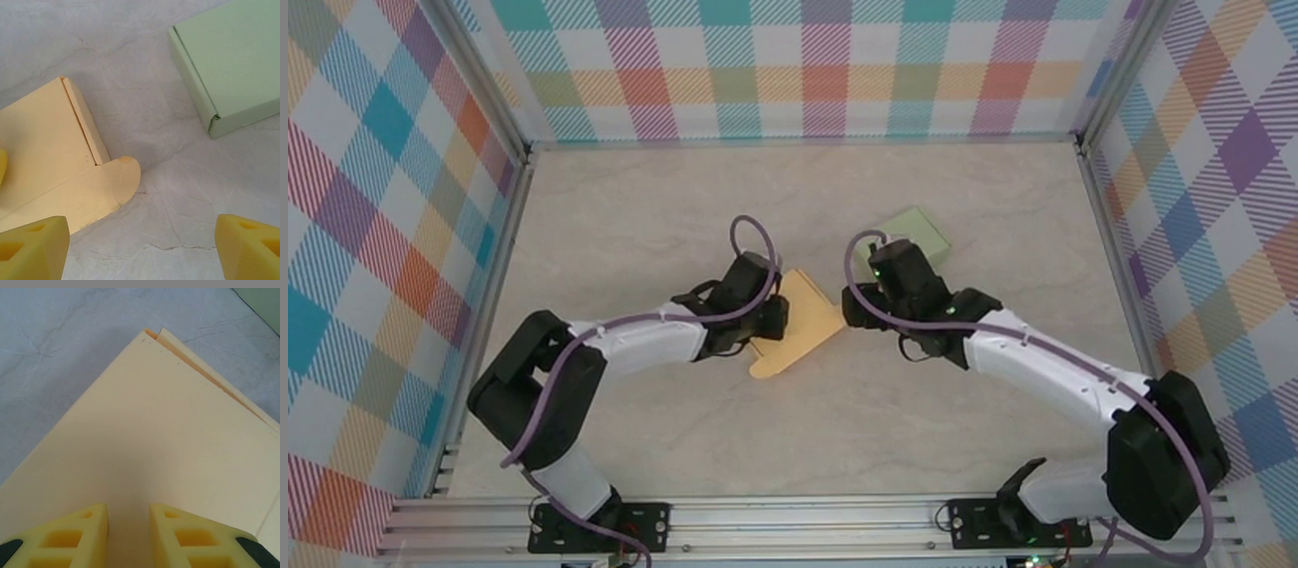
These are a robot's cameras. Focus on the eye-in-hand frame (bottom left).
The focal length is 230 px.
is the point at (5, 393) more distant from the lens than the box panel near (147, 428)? yes
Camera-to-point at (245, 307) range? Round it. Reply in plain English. The point at (245, 307) lies at roughly 0.19 m from the camera.
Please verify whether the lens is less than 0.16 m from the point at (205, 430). yes
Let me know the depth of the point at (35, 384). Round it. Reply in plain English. The point at (35, 384) appears at a camera distance of 0.14 m.
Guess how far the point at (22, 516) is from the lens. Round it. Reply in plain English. From where the picture was taken, the point at (22, 516) is about 0.09 m away.
